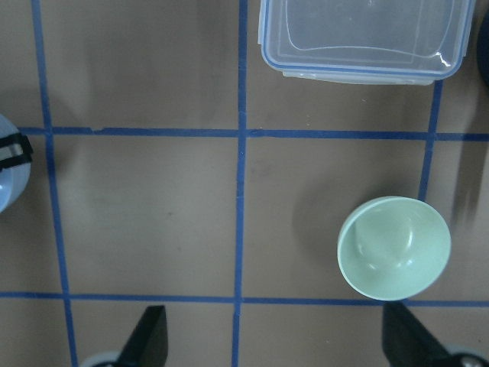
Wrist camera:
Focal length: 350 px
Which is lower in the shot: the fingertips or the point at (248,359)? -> the point at (248,359)
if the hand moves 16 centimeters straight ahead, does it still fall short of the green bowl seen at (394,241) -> yes
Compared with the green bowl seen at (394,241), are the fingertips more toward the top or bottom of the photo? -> bottom
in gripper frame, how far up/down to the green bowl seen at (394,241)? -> down by 4.9 centimeters
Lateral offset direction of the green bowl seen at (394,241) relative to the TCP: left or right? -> right
